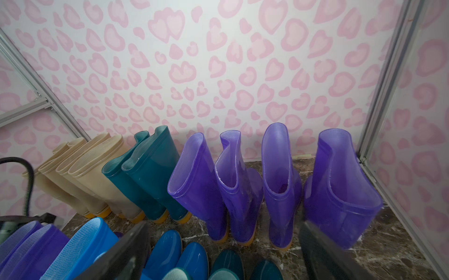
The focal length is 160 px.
| fingertips → the corner purple boot near (192,187) | 21 centimeters. |
